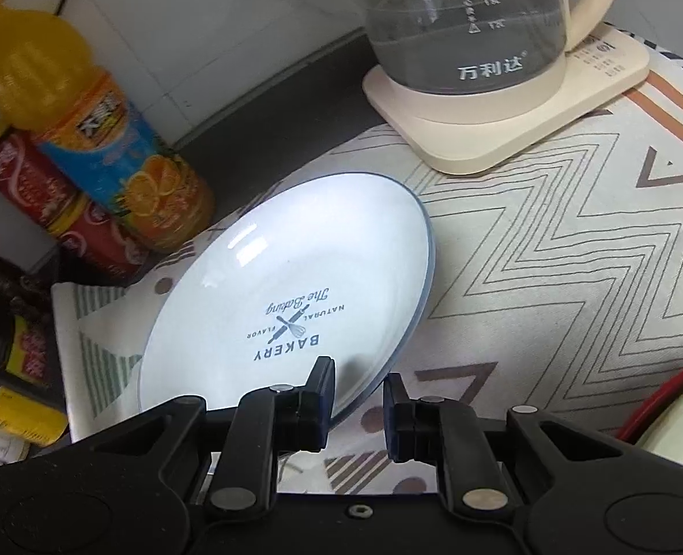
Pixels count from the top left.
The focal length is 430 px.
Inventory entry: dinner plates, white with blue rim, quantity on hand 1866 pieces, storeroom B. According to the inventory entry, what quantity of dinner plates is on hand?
1866 pieces
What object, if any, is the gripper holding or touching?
The rim of a white plate
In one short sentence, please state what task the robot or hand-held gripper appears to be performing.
The gripper appears to be picking up or putting down a white plate on a cloth-covered surface.
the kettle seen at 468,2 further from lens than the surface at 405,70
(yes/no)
No
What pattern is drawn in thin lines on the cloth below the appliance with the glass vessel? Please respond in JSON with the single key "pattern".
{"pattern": "zigzag"}
